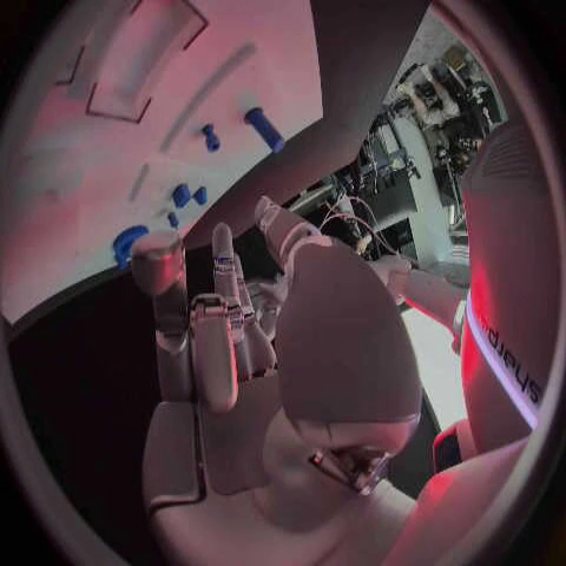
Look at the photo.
Q: what depth is the point at (188,151) at
Report lengths in inches. Use a full sentence.
A: Relative to the camera, the point at (188,151) sits at a depth of 5.0in.
Q: Is the point at (395,191) nearer to the camera than the point at (188,198), or the other way round? Use a full sentence.
A: The nearer to the camera, of the point at (188,198) and the point at (395,191), is the point at (188,198).
Q: how far apart the point at (188,198) and the point at (303,116)
Report lengths in inches. Use a full sentence.
A: Measured in 3D, the distance from the point at (188,198) to the point at (303,116) is 7.0in.
Q: Report the depth value at the point at (239,106). Report lengths in inches. Use a full sentence.
A: The z-distance from the camera to the point at (239,106) is 4.4in.
